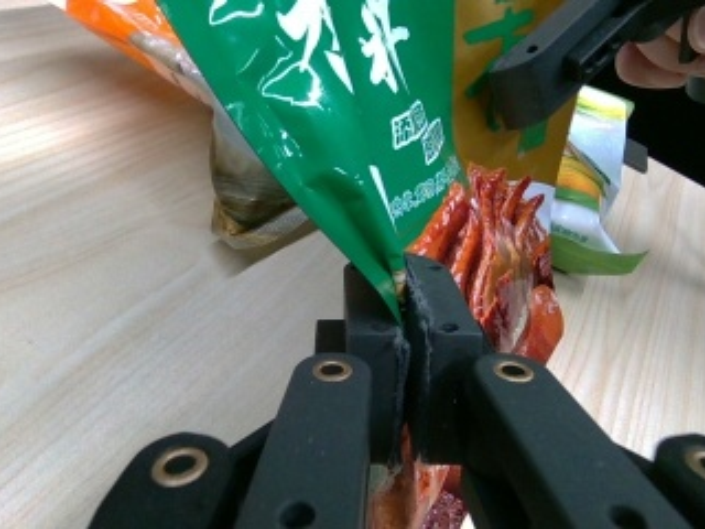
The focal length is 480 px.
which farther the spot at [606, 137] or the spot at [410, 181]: The spot at [606, 137].
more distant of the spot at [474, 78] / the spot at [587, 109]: The spot at [587, 109].
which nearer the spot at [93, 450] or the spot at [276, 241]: The spot at [93, 450].
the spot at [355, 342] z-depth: 8 cm.
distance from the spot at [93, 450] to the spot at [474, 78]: 15 cm.
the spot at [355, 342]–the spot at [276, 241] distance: 13 cm.
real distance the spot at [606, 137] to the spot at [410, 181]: 24 cm.
